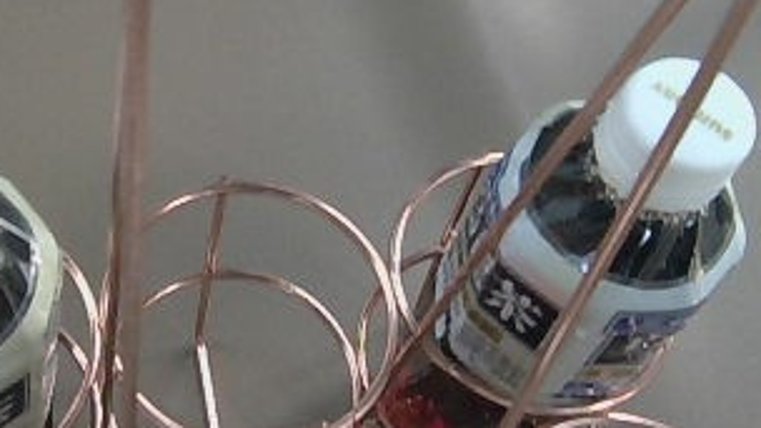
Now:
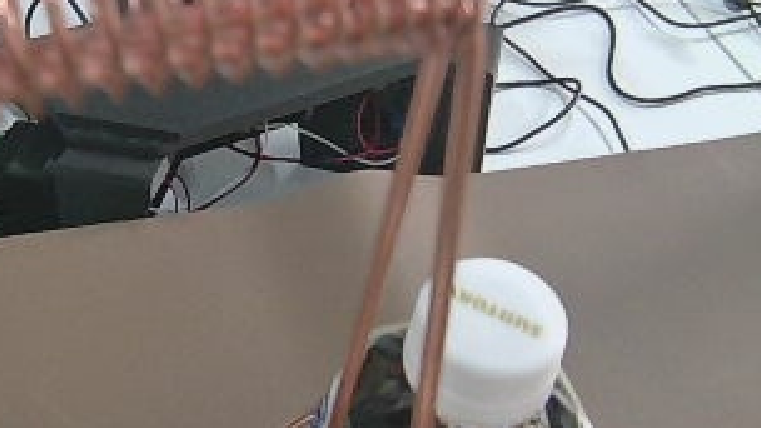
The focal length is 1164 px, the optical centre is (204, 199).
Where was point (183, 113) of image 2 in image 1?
out of view
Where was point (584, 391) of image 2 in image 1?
hidden
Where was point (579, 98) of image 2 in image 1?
out of view
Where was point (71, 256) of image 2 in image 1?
out of view
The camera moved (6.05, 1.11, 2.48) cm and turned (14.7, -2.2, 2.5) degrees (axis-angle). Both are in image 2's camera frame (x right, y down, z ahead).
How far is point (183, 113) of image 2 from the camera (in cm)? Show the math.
Match in image 1: out of view, so can't triangulate
Depth by eye ≈ 57.1 cm
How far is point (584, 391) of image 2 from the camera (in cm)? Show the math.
Match in image 1: hidden, so can't triangulate
Depth by eye ≈ 48.6 cm
